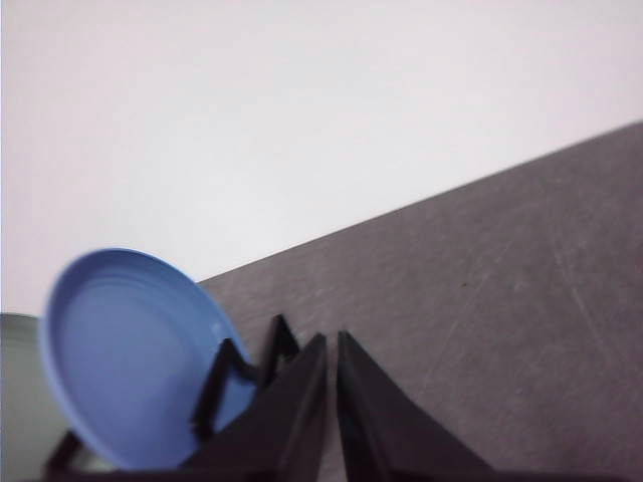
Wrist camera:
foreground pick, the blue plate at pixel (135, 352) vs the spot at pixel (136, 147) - The blue plate at pixel (135, 352).
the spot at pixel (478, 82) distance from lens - 65.2 centimetres.
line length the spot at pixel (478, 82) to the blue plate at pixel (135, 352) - 56.5 centimetres.
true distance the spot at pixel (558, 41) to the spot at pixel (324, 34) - 32.2 centimetres.
